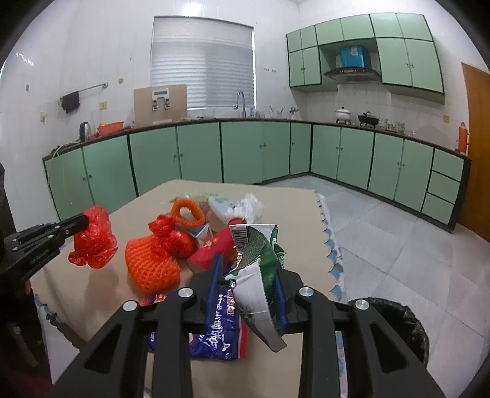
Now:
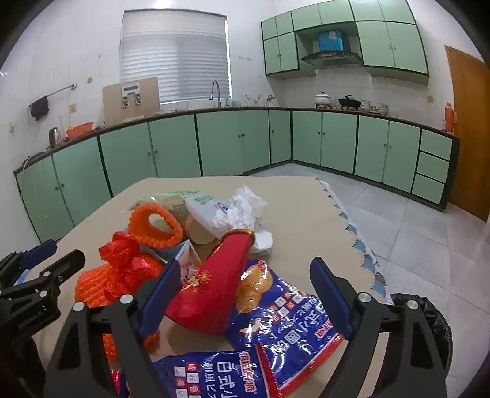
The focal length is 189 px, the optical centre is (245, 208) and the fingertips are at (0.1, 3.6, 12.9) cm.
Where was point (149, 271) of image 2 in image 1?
[181, 239]
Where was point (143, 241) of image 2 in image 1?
[179, 221]
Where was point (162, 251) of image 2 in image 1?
[190, 229]
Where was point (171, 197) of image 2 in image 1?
[199, 196]
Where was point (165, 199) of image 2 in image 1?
[194, 197]
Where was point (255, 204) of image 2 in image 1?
[255, 206]
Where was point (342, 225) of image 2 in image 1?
[322, 239]
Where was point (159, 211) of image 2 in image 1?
[192, 204]
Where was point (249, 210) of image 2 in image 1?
[250, 210]
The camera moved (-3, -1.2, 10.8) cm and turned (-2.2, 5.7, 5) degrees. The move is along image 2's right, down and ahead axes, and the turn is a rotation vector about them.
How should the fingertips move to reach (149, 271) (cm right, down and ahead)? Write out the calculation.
Same point in image 1: (181, 239)
Lens distortion: too large to triangulate
Depth ≈ 15.0 cm
Right of the camera ≈ -8.8 cm
Down from the camera ≈ 5.8 cm
Offset = (right, down, depth) − fingertips = (-8.8, 5.8, 15.0) − (0.1, 3.6, 12.9) = (-8.9, 2.2, 2.1) cm
Would the fingertips close on that exact spot? no
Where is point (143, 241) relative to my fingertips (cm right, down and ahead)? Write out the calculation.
Same point in image 1: (179, 221)
Lens distortion: too large to triangulate
Depth ≈ 15.8 cm
Right of the camera ≈ -9.7 cm
Down from the camera ≈ 3.1 cm
Offset = (right, down, depth) − fingertips = (-9.7, 3.1, 15.8) − (0.1, 3.6, 12.9) = (-9.8, -0.5, 2.9) cm
Would the fingertips close on that exact spot? no
